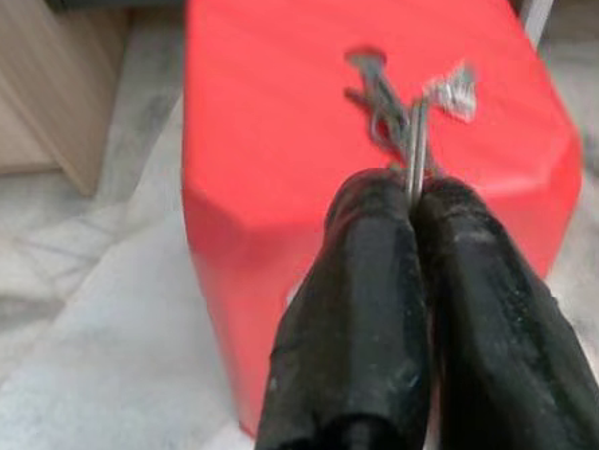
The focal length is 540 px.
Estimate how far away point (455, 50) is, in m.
0.395
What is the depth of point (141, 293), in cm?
76.4
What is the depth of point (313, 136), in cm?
34.0
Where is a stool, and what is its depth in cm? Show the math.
Position in the image: (275, 136)
Opposite edges: (186, 217), (561, 107)
Apparent size = sqrt((561 - 186)**2 + (217 - 107)**2) = 391 px
True size ~ 25.2 cm
Distance from the camera = focal length * true size / apparent size = 540 * 25.2 / 391 = 34.8 cm
